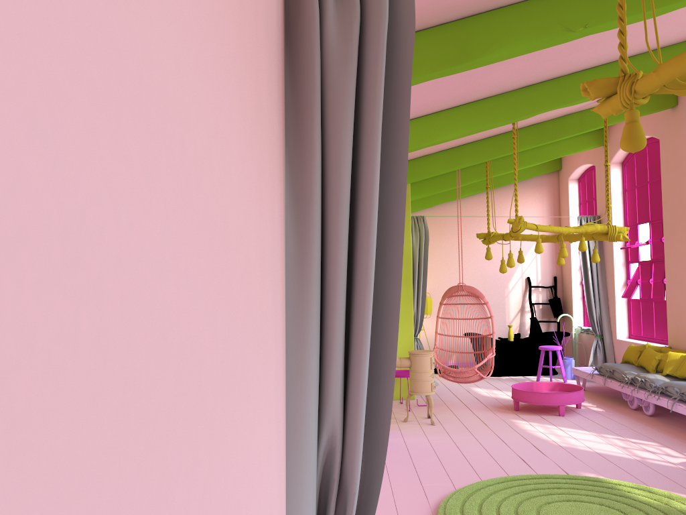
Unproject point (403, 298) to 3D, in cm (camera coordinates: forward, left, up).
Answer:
(847, -86, -48)

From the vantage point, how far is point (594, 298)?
9807mm

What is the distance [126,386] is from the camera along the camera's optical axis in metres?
0.45

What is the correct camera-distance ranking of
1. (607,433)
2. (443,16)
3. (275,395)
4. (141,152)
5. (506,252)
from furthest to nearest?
(506,252), (607,433), (443,16), (275,395), (141,152)

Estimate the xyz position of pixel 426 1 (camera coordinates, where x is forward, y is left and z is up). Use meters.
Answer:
(3.17, -0.44, 1.40)

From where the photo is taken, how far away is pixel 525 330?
1169cm

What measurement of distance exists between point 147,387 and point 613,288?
10.1 meters

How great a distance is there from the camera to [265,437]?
121cm

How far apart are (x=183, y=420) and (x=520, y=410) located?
7.56 metres

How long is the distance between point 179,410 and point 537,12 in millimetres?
3608

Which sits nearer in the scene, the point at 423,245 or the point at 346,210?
the point at 346,210

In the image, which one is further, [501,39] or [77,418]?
[501,39]

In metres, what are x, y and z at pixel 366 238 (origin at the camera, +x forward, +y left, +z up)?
(1.70, -0.07, 0.07)

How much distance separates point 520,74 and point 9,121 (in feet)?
17.5

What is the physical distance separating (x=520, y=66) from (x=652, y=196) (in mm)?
4967

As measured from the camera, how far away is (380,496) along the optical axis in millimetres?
4519

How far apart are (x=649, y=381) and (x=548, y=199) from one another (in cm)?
554

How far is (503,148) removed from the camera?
24.9ft

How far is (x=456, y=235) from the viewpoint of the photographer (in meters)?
11.8

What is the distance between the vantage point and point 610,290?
9.62 m

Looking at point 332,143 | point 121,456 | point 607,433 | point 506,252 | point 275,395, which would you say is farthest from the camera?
point 506,252

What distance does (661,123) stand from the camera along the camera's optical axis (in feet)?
26.2

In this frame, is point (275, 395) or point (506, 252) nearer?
point (275, 395)
